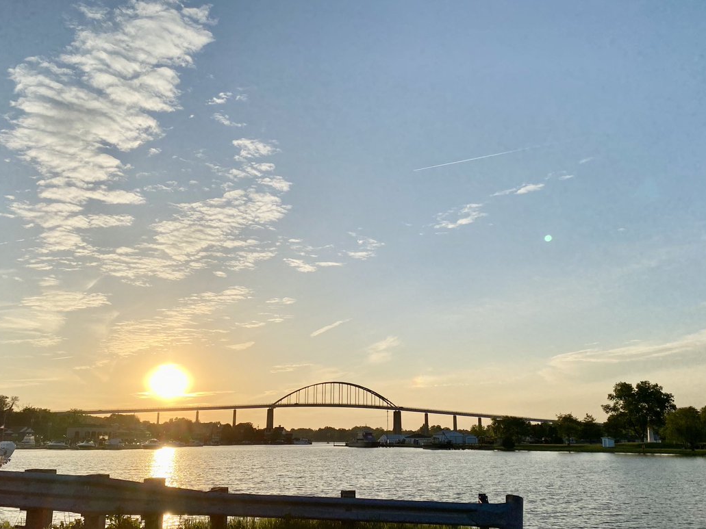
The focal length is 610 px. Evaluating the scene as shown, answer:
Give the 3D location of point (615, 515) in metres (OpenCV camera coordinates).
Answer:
(18.48, 17.73, 42.70)

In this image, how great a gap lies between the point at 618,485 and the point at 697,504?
20725 millimetres

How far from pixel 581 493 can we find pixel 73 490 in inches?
2239

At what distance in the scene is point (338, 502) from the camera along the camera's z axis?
1018cm

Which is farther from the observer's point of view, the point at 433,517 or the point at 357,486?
the point at 357,486

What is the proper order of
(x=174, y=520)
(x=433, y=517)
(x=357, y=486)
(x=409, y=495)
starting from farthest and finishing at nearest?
(x=357, y=486)
(x=409, y=495)
(x=174, y=520)
(x=433, y=517)

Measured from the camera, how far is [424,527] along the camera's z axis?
1460 cm

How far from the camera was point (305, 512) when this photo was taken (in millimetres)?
10225

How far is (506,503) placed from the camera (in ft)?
32.6

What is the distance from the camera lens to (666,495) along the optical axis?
5745 centimetres

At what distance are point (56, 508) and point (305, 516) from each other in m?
4.42

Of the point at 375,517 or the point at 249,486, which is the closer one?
the point at 375,517

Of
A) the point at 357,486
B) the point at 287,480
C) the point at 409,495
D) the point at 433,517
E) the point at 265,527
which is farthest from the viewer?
the point at 287,480

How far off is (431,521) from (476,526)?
72 cm

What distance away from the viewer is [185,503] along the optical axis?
1069 centimetres

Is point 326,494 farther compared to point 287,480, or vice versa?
point 287,480

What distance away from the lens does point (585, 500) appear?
51.6 m

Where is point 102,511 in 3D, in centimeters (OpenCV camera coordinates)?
(-431, 426, 1052)

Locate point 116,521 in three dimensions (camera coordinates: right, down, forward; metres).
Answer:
(-4.61, 5.02, 11.95)

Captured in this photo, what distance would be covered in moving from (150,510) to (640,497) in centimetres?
5701

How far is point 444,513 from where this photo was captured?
9.96m

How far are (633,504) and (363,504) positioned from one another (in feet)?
159

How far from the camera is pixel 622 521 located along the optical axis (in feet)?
130
